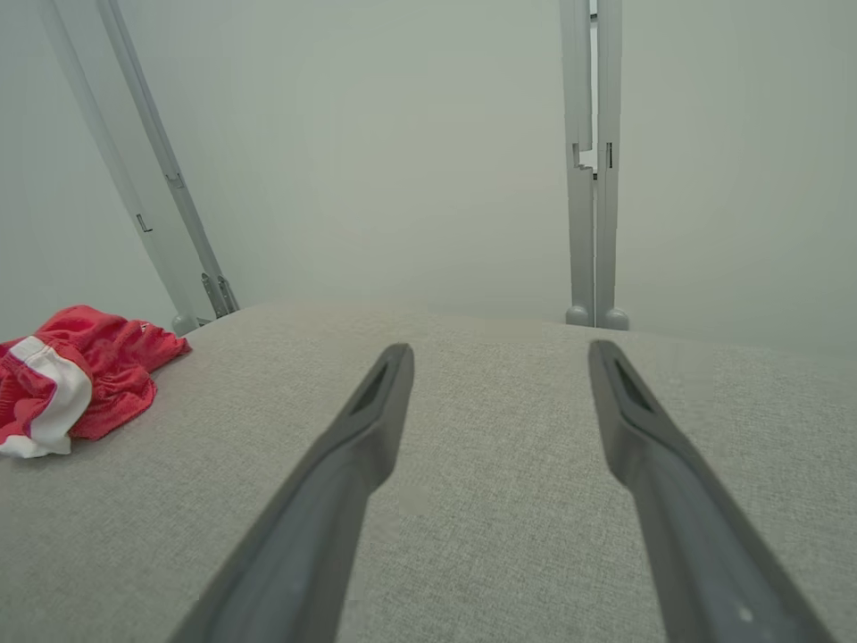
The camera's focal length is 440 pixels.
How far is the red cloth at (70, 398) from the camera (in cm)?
36.0
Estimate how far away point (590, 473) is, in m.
0.267
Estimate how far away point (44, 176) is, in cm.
71.5
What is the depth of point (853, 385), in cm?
31.9
